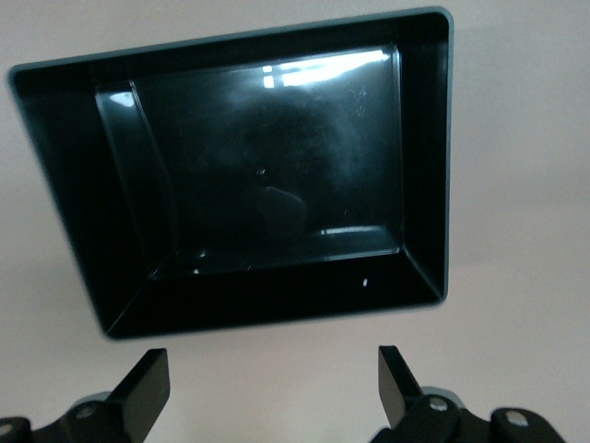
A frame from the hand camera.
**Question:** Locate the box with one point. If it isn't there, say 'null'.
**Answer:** (x=424, y=149)

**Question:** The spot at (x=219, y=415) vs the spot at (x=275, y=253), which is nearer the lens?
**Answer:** the spot at (x=275, y=253)

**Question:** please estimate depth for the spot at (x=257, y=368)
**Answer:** 19 inches

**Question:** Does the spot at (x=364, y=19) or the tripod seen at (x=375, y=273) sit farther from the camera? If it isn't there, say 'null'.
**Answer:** null

